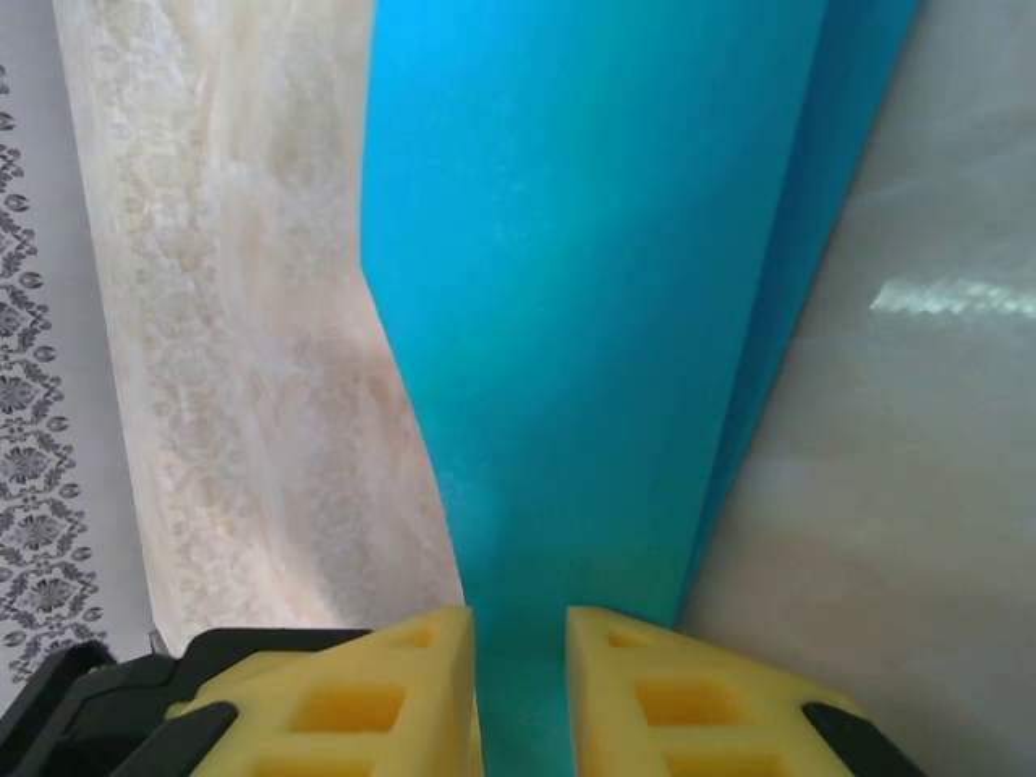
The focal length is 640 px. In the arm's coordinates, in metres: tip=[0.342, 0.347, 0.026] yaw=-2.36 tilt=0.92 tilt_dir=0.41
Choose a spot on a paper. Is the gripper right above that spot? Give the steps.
Paper: pixel (599, 292)
Spot straight below the gripper: (529, 632)
Error right in the image ≈ 0.013 m
Error up in the image ≈ 0.050 m
Image right, in the arm's axes = (cos(yaw), sin(yaw)) = (cos(-2.36), sin(-2.36)) = (-0.710, -0.704)
Image up, in the arm's axes = (-sin(yaw), cos(yaw)) = (0.704, -0.710)
Move = error right × image right + error up × image up = 0.013 × (-0.710, -0.704) + 0.050 × (0.704, -0.710) = (0.026, -0.045) m
Target = tip + move = (0.342, 0.347) + (0.026, -0.045) = (0.368, 0.302) m
Length of the move = √(0.026² + (-0.045)²) = 0.052 m
Lined up (within 0.02 m)? 0.052 ≥ 0.02, so no
